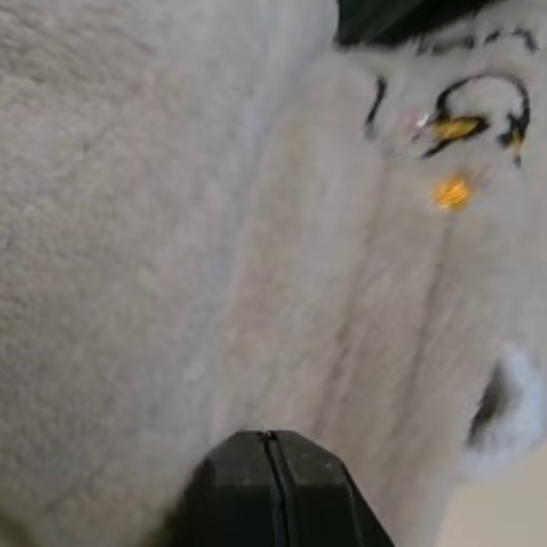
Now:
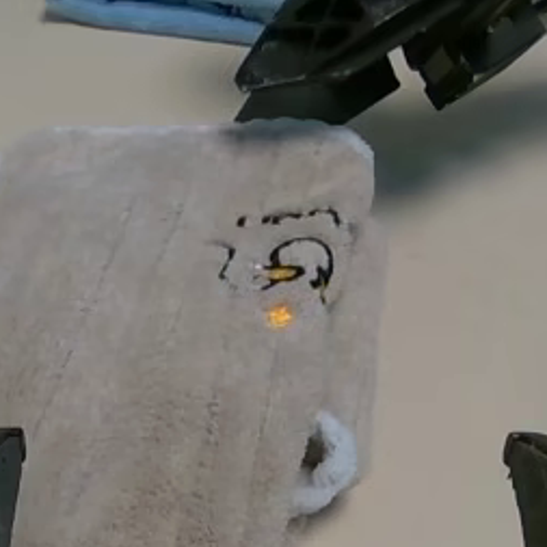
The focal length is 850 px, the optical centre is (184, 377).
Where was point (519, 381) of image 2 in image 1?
out of view
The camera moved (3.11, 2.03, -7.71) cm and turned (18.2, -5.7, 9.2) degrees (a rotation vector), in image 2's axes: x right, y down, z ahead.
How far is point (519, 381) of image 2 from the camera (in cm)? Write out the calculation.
In image 1: out of view, so can't triangulate
Depth ≈ 23.4 cm
